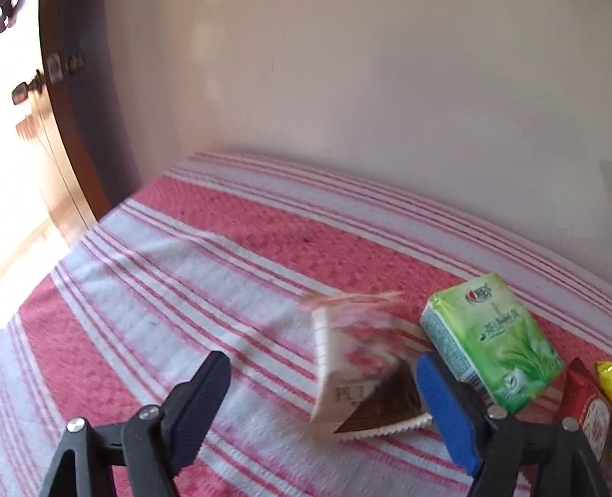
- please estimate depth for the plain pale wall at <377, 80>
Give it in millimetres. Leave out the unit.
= 209
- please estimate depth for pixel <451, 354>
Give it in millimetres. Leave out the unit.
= 114
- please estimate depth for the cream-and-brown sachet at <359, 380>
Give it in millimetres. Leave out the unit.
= 112
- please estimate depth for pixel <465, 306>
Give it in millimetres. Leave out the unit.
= 118
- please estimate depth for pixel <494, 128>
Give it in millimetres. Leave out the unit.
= 177
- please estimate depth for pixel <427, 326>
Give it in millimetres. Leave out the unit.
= 132
